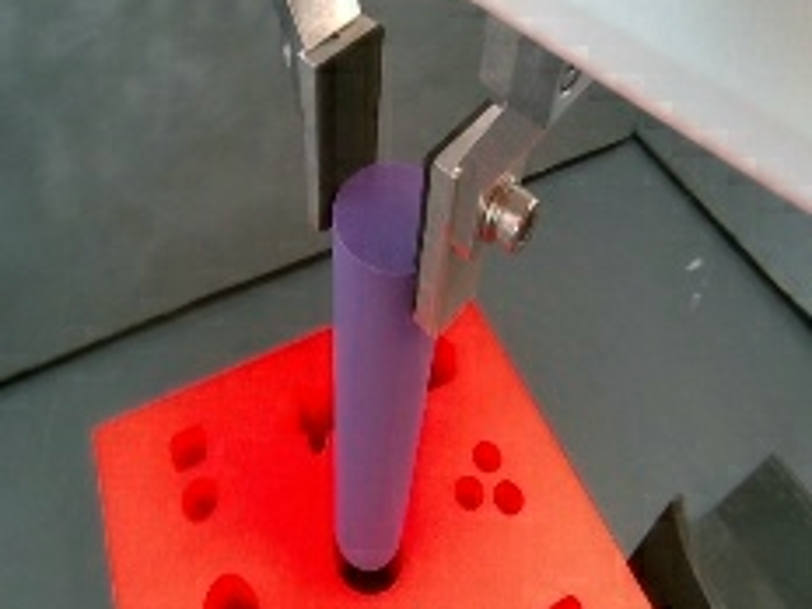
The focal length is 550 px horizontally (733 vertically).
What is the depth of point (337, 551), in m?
0.269
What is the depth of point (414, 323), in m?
0.149
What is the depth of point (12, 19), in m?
0.348
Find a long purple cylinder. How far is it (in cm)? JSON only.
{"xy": [379, 358], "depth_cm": 15.6}
